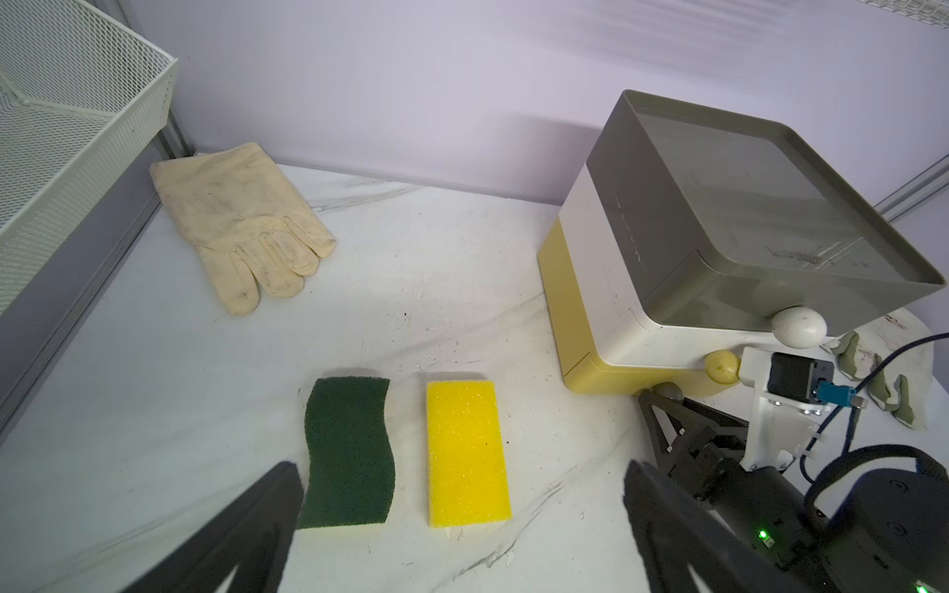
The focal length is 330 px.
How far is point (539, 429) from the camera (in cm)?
34.5
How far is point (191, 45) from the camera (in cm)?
40.1
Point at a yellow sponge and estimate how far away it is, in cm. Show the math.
Location: (469, 497)
Opposite edges: (428, 454), (502, 452)
Span in pixels = √((502 − 428)² + (454 − 452)²) = 74 px
Real span ≈ 6.8 cm
Distance from the camera = focal length × real span ÷ span in pixels = 330 × 6.8 ÷ 74 = 30.3 cm
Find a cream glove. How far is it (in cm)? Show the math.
Location: (238, 208)
Opposite edges: (196, 246), (294, 187)
Span in pixels = √((294 − 196)² + (246 − 187)²) = 114 px
Real span ≈ 13.2 cm
Distance from the camera = focal length × real span ÷ span in pixels = 330 × 13.2 ÷ 114 = 38.2 cm
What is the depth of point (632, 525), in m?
0.094
